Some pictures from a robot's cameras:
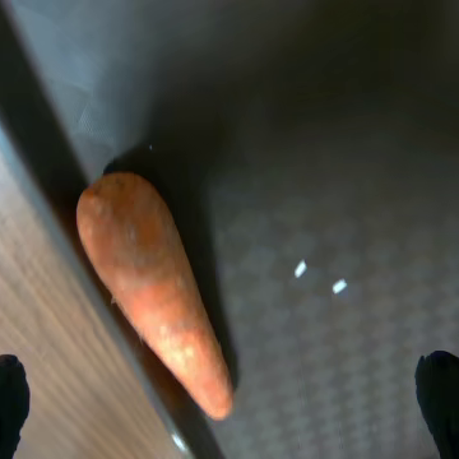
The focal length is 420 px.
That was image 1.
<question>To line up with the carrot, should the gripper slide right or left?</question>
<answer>left</answer>
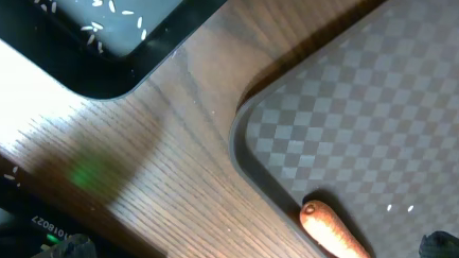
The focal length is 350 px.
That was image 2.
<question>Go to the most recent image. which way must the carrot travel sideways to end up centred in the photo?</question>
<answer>left</answer>
